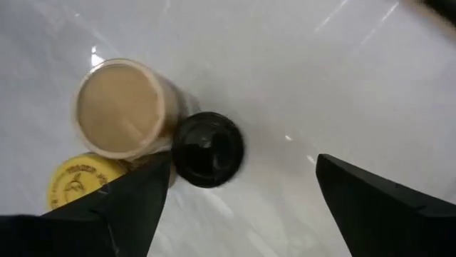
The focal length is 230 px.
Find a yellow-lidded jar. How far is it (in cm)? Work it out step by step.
Position in the image: (75, 181)
Edges: (47, 191), (114, 159)
Size in the image = sqrt((114 - 47)**2 + (191 - 159)**2) = 74 px
Real size ~ 4.5 cm
Depth = focal length * real size / size in the image = 230 * 4.5 / 74 = 14.0 cm
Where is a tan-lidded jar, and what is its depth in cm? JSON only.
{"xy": [121, 107], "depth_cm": 13.3}
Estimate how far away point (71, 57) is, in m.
0.258
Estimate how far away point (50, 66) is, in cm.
26.1
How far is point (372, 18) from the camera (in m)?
0.224
